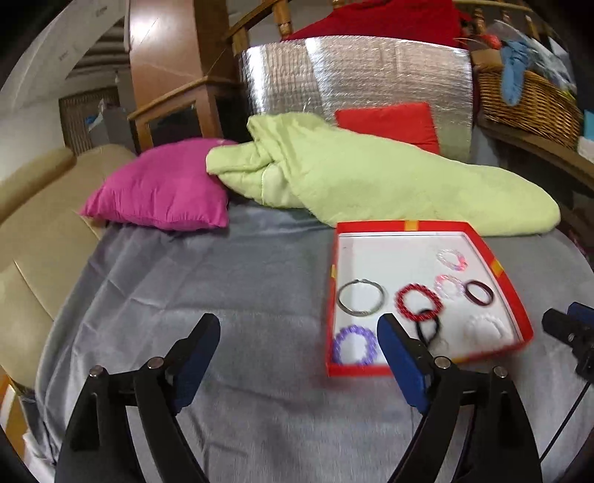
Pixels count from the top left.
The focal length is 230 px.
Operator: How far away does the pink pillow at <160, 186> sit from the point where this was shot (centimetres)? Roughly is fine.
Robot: Around 43 cm.
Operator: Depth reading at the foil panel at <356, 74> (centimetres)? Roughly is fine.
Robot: Around 69 cm.
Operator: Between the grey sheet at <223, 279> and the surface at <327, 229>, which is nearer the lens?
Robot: The grey sheet at <223, 279>.
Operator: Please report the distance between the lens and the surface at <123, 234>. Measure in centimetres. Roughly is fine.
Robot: Around 46 cm.
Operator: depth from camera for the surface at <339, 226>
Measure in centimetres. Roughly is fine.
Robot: Around 40 cm.
